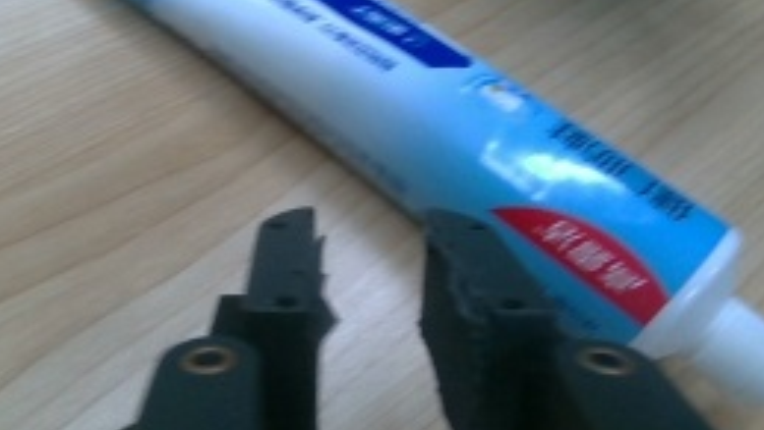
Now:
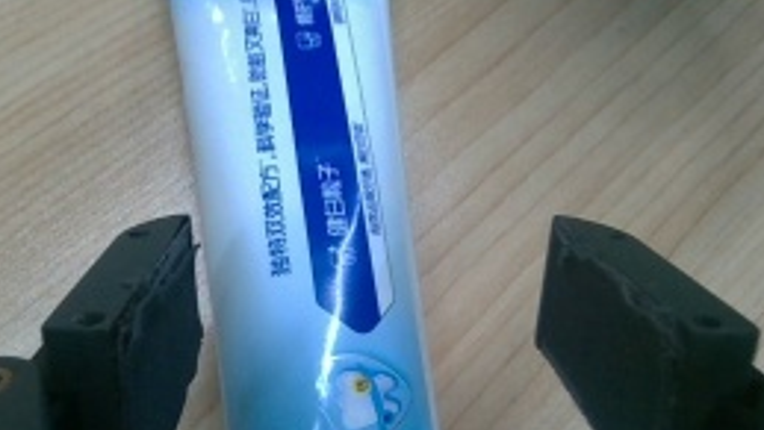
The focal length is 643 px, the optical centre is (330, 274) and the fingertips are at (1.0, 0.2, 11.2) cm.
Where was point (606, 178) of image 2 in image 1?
[567, 110]
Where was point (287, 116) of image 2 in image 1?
[315, 0]
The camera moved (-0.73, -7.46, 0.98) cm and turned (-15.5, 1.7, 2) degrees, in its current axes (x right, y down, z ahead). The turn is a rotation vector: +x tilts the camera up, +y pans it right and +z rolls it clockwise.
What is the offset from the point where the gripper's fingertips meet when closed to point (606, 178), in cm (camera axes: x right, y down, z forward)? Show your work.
Match in image 1: (567, 110)
Lens distortion: small
With the camera's turn undone = (567, 110) rotated by (15.5, -1.7, -2) degrees = (562, -100)
Disparity in y = -100 − 178 = -278 px
Pixels from centre = -100 − 274 = -374 px
Depth = (focal length × move down − pixels from centre × move ahead) ÷ disparity = (643 × (-7.46) − (-374) × 0.98) ÷ (-278) = (-4796.78 − (-366.52)) ÷ (-278) = -4430.26 ÷ (-278) = 15.9 cm
Right of the camera = (x − centre x) × depth ÷ focal length = (606 − 330) × 15.9 ÷ 643 = 6.8 cm
Down from the camera = (y − centre y) × depth ÷ focal length = (178 − 274) × 15.9 ÷ 643 = -2.4 cm
Offset = (right, down, depth) − fingertips = (6.8, -2.4, 15.9) − (1.0, 0.2, 11.2) = (5.8, -2.6, 4.7) cm
Between the fingers? no
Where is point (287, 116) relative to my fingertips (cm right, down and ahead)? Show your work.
Match in image 1: (315, 0)
Lens distortion: small
With the camera's turn undone = (315, 0) rotated by (15.5, -1.7, -2) degrees = (277, -238)
Disparity in y = -238 − 116 = -354 px
Pixels from centre = -238 − 274 = -512 px
Depth = (focal length × move down − pixels from centre × move ahead) ÷ disparity = (643 × (-7.46) − (-512) × 0.98) ÷ (-354) = (-4796.78 − (-501.76)) ÷ (-354) = -4295.02 ÷ (-354) = 12.1 cm
Right of the camera = (x − centre x) × depth ÷ focal length = (287 − 330) × 12.1 ÷ 643 = -0.8 cm
Down from the camera = (y − centre y) × depth ÷ focal length = (116 − 274) × 12.1 ÷ 643 = -3.0 cm
Offset = (right, down, depth) − fingertips = (-0.8, -3.0, 12.1) − (1.0, 0.2, 11.2) = (-1.8, -3.2, 0.9) cm
Between the fingers? no
